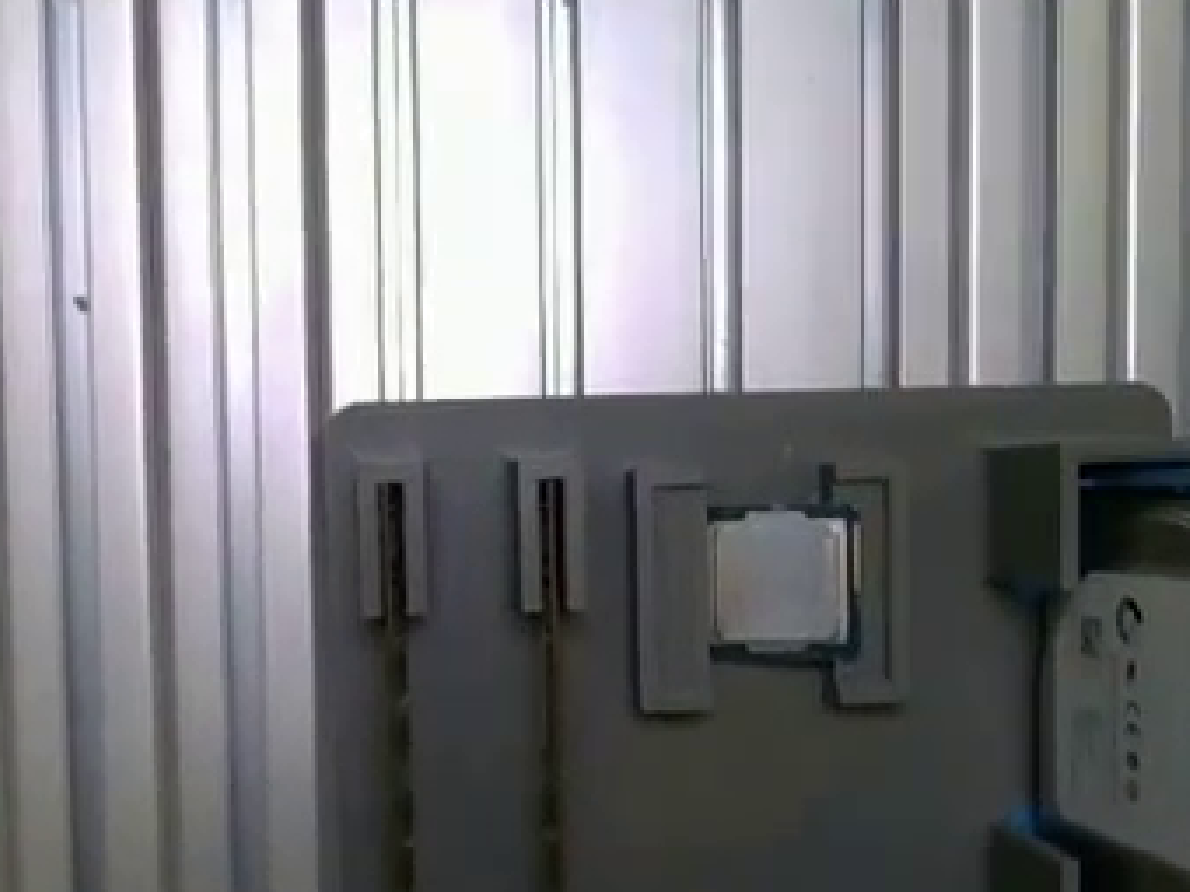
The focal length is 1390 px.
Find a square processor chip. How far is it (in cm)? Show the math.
Location: (778, 578)
Opposite edges: (782, 508), (782, 655)
Apparent span = 655 − 508 = 147 px
True span ≈ 3.5 cm
Depth = focal length × true span / apparent span = 1390 × 3.5 / 147 = 33.1 cm
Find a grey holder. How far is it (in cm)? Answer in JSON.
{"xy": [722, 848], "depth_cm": 33.6}
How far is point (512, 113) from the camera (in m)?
0.332
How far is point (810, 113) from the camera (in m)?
0.334
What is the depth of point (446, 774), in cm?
33.2
